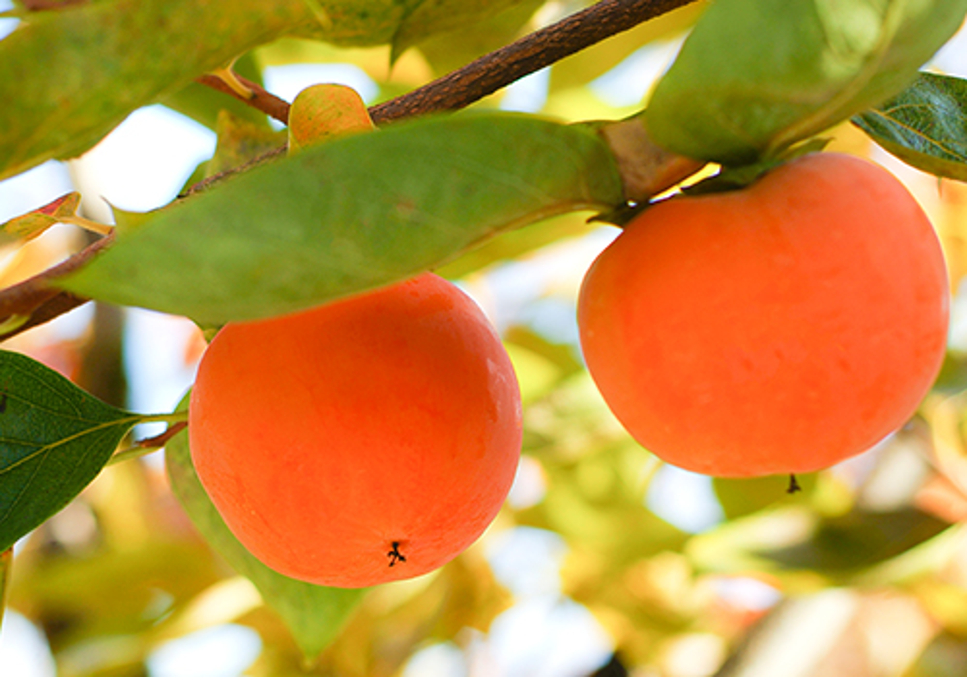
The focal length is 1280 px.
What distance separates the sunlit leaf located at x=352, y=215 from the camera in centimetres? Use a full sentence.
The z-distance from the camera to the sunlit leaf located at x=352, y=215 is 23.0 cm.
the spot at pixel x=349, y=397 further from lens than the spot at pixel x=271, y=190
yes
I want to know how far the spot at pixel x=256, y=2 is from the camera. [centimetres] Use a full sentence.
In camera coordinates, the spot at pixel x=256, y=2 has a depth of 25.6 cm.
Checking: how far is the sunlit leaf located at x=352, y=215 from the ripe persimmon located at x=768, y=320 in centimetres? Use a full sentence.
The straight-line distance between the sunlit leaf located at x=352, y=215 and the ripe persimmon located at x=768, y=320 is 9.0 cm.
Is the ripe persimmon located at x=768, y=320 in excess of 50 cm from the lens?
no
